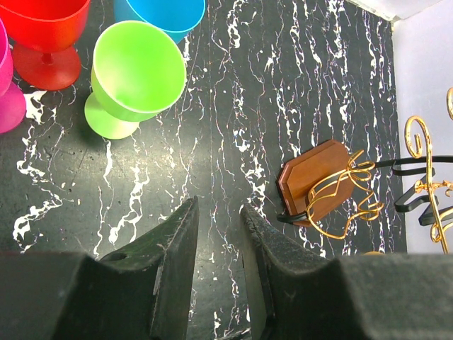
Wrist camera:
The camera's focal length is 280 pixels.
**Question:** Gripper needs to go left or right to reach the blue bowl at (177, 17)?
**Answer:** Left

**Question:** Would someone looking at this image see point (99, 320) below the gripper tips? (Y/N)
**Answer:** Y

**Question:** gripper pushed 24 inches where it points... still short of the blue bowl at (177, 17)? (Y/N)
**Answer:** N

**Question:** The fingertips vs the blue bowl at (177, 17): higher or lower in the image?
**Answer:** Lower

